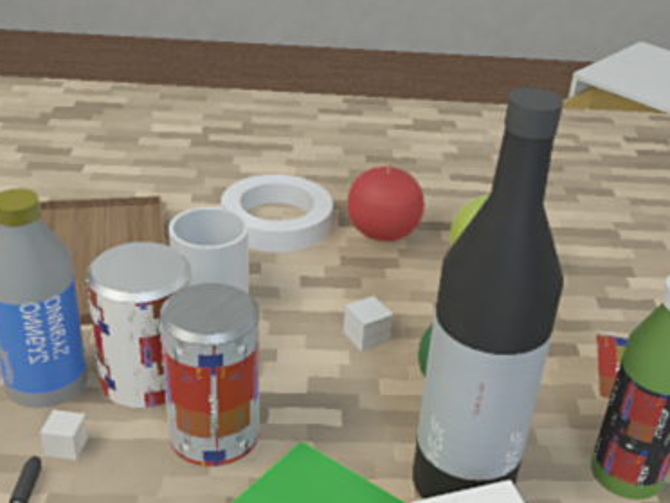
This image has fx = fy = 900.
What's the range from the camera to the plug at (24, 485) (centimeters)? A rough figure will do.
62cm
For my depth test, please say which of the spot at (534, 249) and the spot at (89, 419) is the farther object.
the spot at (89, 419)
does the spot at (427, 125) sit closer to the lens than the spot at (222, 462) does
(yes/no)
no
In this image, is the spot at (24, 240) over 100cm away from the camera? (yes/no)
no
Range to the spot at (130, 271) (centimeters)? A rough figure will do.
66cm
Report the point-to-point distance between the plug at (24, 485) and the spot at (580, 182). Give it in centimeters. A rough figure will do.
70cm
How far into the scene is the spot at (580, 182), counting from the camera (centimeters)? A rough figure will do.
104cm
